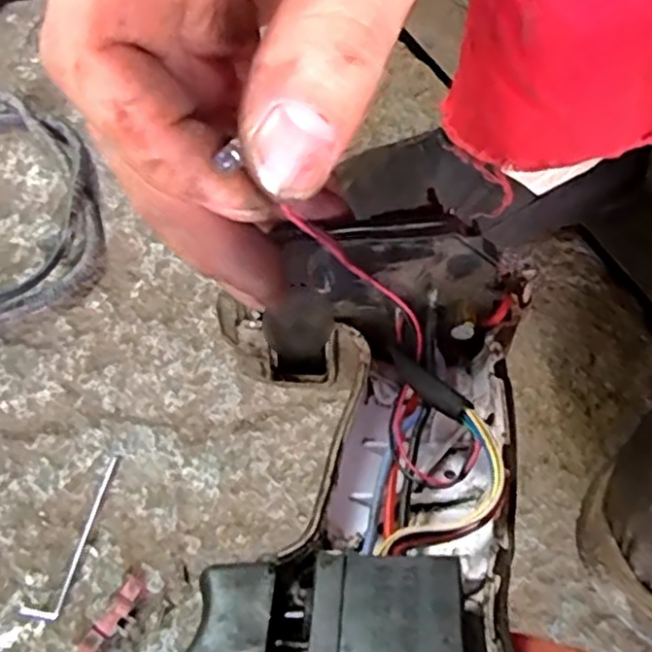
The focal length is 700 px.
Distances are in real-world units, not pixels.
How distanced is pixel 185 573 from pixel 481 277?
24.9 centimetres

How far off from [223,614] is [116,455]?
10.80 inches

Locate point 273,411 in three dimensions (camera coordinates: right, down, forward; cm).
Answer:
(-3.0, 4.9, 40.2)

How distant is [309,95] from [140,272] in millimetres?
347

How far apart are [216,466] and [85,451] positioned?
0.07 meters

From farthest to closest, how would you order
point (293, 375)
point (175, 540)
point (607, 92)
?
1. point (175, 540)
2. point (607, 92)
3. point (293, 375)

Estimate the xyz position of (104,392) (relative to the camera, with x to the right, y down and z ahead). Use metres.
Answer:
(-0.131, 0.039, 0.412)

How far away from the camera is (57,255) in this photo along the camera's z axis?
1.477ft

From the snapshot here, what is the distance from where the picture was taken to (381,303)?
0.626ft

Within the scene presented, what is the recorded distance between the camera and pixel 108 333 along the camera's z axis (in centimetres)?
43.3

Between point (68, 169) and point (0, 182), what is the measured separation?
5.6cm

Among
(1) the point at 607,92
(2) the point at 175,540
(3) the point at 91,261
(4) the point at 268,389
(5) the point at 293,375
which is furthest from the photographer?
(3) the point at 91,261

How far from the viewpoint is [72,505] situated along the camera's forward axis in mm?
375

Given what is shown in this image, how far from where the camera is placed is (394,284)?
185mm

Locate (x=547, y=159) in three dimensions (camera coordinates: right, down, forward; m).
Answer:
(0.091, -0.068, 0.289)

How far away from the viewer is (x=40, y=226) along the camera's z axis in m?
0.48

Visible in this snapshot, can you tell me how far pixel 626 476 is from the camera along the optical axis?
32.6cm

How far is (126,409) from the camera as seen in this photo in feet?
1.33

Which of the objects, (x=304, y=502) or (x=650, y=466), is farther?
(x=304, y=502)

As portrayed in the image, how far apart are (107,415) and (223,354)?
0.249 ft

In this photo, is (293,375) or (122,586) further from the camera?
(122,586)

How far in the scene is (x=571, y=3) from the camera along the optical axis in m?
0.24

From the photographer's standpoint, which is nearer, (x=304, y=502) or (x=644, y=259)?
(x=304, y=502)
